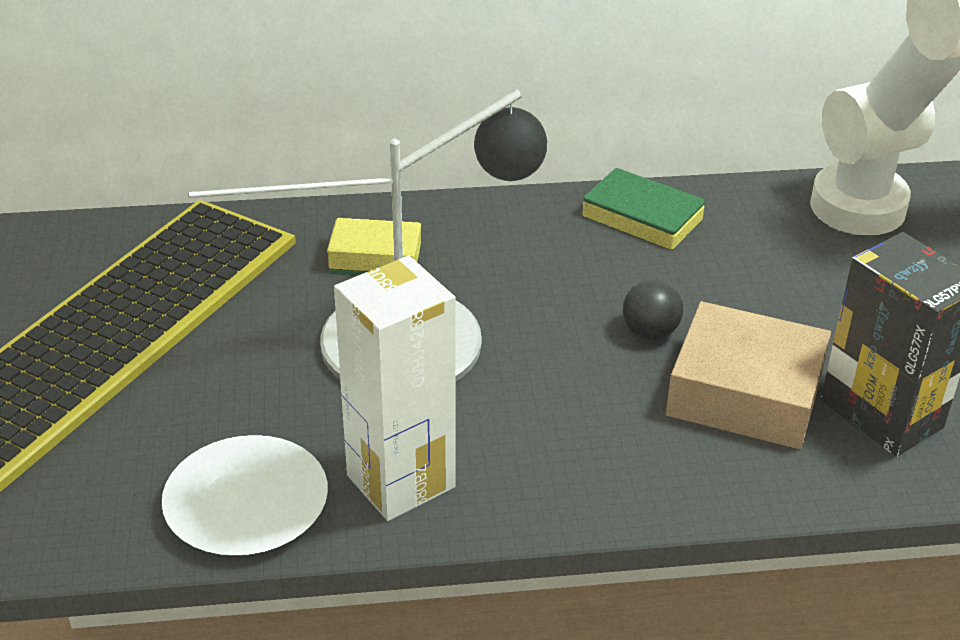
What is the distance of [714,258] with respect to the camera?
4.862 feet

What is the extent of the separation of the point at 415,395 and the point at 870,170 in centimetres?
63.4

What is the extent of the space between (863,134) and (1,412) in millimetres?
890

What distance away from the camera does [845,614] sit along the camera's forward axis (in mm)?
2274

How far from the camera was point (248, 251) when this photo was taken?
1.454 meters

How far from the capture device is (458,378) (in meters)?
1.321

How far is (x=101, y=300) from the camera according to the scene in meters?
1.388

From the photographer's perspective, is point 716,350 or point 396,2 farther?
point 396,2

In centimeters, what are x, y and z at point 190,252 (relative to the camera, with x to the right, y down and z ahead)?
(-30.1, -7.0, 145.1)

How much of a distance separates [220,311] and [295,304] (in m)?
0.075

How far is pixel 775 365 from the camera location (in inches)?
49.99

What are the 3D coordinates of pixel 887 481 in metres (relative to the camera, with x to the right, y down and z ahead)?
(0.359, 0.142, 1.229)

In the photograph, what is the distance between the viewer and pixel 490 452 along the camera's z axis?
1.252 m

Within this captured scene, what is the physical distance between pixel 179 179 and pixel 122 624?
2.832 feet

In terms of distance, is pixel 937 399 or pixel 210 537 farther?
pixel 937 399

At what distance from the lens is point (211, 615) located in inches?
88.73

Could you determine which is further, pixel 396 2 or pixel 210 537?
pixel 396 2
